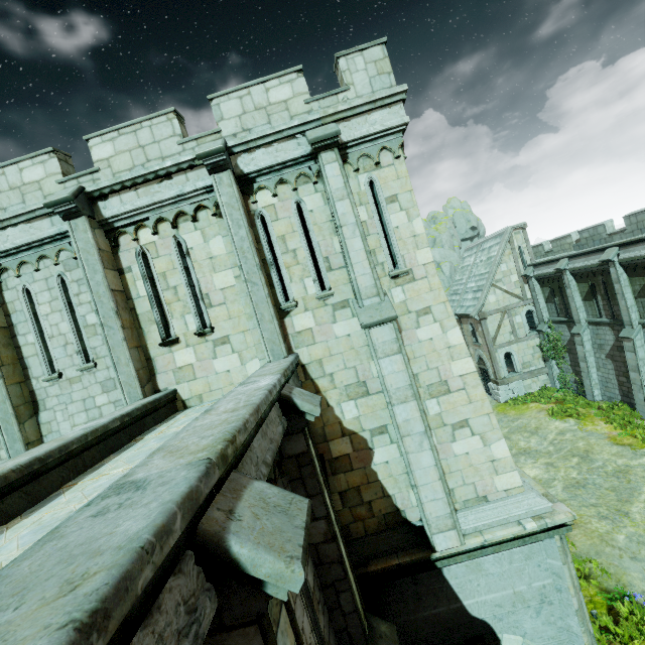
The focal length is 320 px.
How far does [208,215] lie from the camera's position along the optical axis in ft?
26.9

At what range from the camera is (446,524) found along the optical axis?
290 inches

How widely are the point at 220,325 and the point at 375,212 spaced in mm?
4853

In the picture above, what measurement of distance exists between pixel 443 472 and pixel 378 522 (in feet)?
6.66

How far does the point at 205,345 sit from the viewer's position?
830 centimetres

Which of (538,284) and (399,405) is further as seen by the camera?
(538,284)

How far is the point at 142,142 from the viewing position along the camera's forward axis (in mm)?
7930

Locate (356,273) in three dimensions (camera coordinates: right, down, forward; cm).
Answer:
(82, -118, 782)

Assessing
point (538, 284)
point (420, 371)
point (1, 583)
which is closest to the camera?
point (1, 583)

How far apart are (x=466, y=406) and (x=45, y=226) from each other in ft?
37.3

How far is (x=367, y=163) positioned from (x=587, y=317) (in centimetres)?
2156

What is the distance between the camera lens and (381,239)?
8.06 metres

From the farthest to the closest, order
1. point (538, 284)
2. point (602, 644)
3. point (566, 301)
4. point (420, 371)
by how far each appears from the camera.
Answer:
point (538, 284) → point (566, 301) → point (602, 644) → point (420, 371)

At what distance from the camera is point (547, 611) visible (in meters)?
7.66

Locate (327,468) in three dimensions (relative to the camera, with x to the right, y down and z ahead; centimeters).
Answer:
(11, 363, 803)

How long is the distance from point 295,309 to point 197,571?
21.3ft

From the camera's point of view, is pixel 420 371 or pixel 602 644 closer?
pixel 420 371

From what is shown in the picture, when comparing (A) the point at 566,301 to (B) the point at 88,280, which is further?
(A) the point at 566,301

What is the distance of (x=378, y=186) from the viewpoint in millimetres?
8023

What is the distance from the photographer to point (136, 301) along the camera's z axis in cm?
830

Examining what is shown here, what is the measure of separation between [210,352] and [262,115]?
19.7ft

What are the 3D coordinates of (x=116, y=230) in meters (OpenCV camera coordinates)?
(-5.24, -2.34, 8.20)

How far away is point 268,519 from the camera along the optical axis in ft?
7.31
